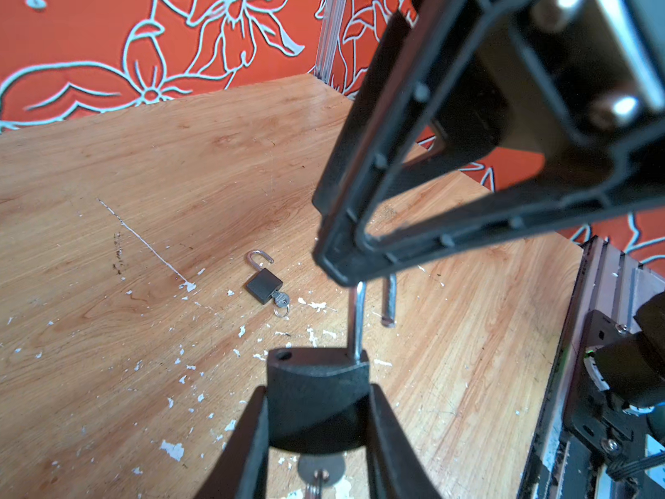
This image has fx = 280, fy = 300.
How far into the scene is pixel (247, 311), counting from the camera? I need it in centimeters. 30.1 cm
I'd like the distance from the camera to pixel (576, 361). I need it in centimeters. 37.1 cm
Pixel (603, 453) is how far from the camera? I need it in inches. 12.1 in
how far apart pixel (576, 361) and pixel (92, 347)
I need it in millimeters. 536 mm
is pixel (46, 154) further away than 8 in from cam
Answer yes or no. yes
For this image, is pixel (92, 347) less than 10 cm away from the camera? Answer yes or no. no
